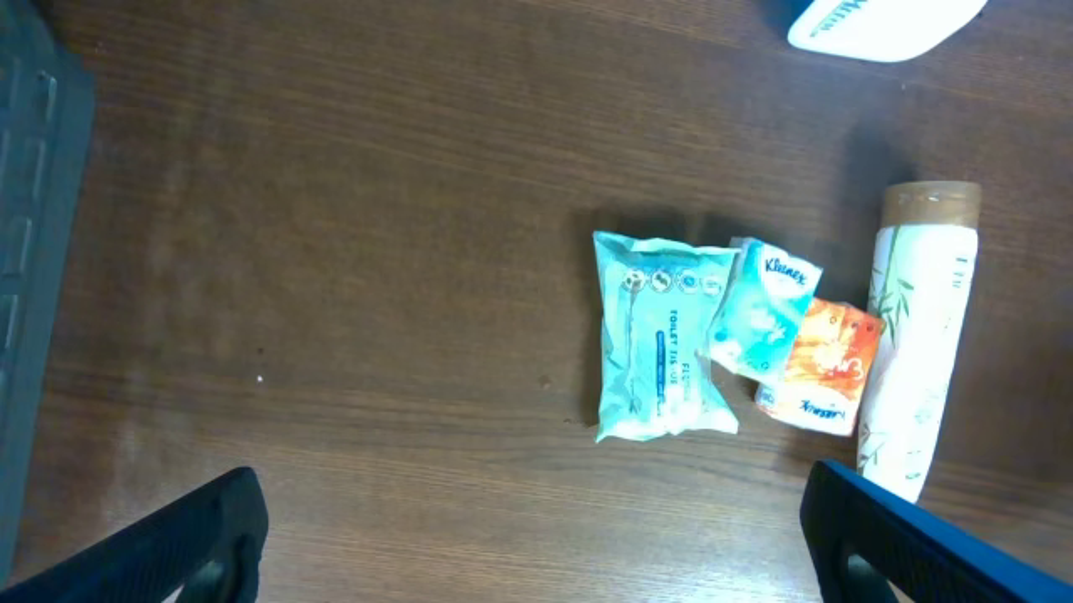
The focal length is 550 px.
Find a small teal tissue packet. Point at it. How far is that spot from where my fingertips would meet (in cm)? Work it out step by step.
Where the fingertips would meet: at (532, 495), depth ≈ 9.5 cm
Small teal tissue packet: at (664, 275), depth ≈ 30.5 cm
Ahead = object depth - fingertip depth = 30.5 - 9.5 = 21.0 cm
Right of the fingertips ≈ 7.2 cm
Down from the fingertips ≈ -4.9 cm
Total distance = sqrt(ahead^2 + right^2 + down^2) = sqrt(21.0^2 + 7.2^2 + (-4.9)^2) = 22.7 cm
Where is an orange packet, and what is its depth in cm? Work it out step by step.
Pixel: (813, 401)
Edge pixels: (801, 425), (837, 303)
Apparent span = sqrt((837 - 801)^2 + (425 - 303)^2) = 127 px
Physical span ≈ 7.6 cm
Depth = focal length * physical span / apparent span = 550 * 7.6 / 127 = 32.9 cm
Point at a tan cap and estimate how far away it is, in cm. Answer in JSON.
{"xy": [917, 201], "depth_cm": 31.1}
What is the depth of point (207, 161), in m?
0.306
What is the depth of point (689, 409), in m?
0.312
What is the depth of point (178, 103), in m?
0.303
